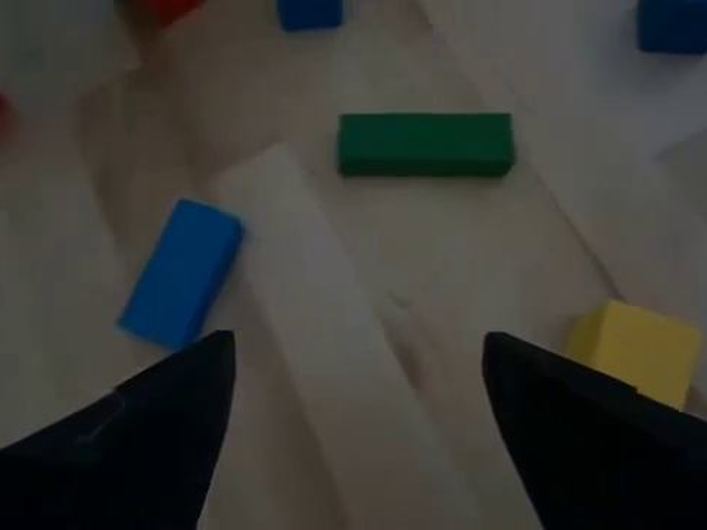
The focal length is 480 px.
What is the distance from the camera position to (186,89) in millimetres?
239

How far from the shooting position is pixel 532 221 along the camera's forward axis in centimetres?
21.2

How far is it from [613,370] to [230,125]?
7.54 inches

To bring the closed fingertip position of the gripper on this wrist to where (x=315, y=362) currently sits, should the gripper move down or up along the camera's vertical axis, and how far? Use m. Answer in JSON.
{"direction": "down", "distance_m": 0.022}

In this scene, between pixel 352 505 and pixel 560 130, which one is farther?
pixel 560 130

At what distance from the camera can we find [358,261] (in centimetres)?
21.0

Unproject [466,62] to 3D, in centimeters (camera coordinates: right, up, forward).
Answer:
(5.4, 9.8, 23.6)

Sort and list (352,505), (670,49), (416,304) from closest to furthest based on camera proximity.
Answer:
1. (352,505)
2. (416,304)
3. (670,49)

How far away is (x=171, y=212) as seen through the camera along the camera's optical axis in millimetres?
220

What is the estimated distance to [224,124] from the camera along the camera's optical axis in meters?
0.23

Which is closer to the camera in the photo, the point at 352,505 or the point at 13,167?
the point at 352,505

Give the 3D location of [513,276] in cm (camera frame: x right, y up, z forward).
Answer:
(6.6, -0.5, 20.6)

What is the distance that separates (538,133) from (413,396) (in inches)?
5.15

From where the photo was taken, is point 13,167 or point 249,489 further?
point 13,167

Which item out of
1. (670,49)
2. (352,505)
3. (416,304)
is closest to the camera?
(352,505)

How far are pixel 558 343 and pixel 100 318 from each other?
0.644 feet

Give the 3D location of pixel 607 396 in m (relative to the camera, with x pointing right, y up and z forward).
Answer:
(0.038, -0.020, 0.075)

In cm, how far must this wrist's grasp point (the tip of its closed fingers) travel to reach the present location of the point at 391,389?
9.2

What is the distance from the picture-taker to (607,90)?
0.749ft

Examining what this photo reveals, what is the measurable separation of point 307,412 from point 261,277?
0.200ft

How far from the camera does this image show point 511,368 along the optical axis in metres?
0.10

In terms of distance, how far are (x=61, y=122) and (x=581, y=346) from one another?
263 millimetres

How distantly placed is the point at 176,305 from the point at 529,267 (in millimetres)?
149

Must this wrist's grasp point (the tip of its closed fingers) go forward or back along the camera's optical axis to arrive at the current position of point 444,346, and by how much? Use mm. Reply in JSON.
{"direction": "forward", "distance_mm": 89}

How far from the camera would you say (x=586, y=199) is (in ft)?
0.70

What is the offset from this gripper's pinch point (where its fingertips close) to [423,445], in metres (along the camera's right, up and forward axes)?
(0.025, -0.051, 0.079)

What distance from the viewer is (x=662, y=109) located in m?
0.23
